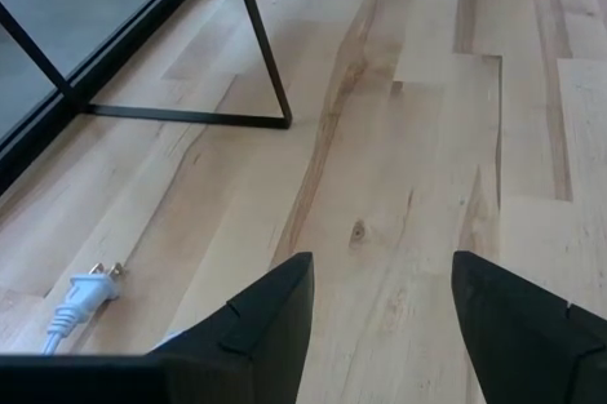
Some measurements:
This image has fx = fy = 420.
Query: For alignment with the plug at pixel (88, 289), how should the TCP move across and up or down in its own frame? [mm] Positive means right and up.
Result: -156, -74
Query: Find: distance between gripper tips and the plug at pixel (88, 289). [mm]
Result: 201
